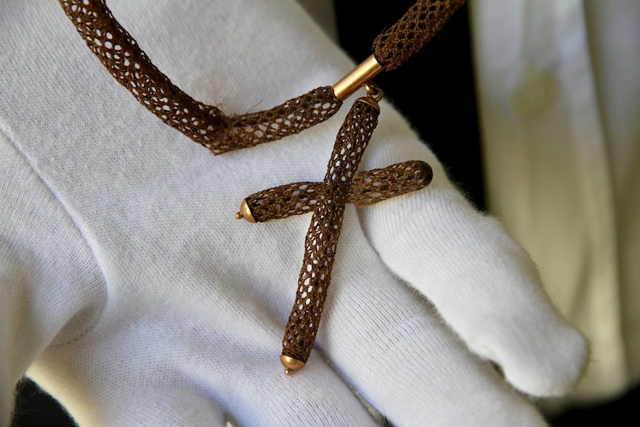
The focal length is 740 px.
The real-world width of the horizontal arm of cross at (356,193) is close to 0.8 centimeters.
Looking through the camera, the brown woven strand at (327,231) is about 17.8 centimeters away.
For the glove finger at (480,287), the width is 2.3 centimeters.
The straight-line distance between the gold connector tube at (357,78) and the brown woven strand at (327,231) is 3.7 centimeters.
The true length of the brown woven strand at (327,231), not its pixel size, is 6.3 centimeters.
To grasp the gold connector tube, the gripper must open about 0.5 centimeters.
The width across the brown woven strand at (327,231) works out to 0.7 centimeters.
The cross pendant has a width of 4.0 centimeters.
